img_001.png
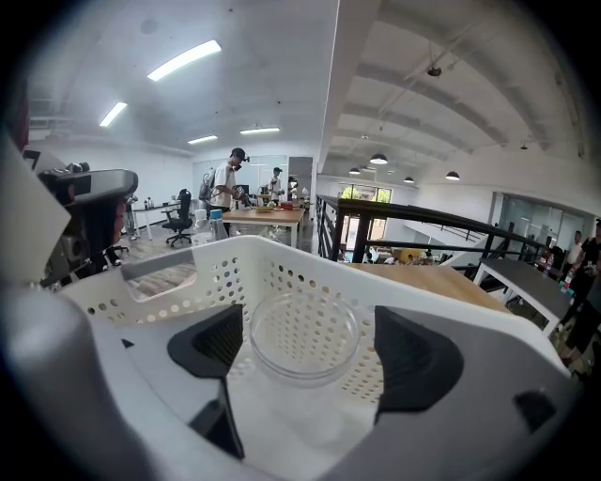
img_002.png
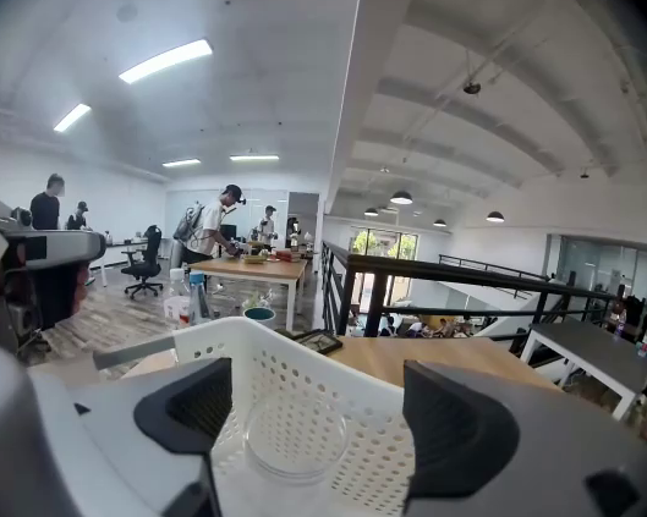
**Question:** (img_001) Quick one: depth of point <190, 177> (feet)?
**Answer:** 17.4

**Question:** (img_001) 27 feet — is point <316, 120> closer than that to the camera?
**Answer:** yes

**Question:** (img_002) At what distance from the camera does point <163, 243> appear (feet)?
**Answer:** 18.1

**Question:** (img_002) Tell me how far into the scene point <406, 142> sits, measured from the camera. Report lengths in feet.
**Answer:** 12.7

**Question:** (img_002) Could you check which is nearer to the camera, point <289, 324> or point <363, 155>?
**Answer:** point <289, 324>

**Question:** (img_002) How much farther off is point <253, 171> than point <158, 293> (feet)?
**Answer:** 8.0

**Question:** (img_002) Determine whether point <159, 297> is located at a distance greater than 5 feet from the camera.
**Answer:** yes

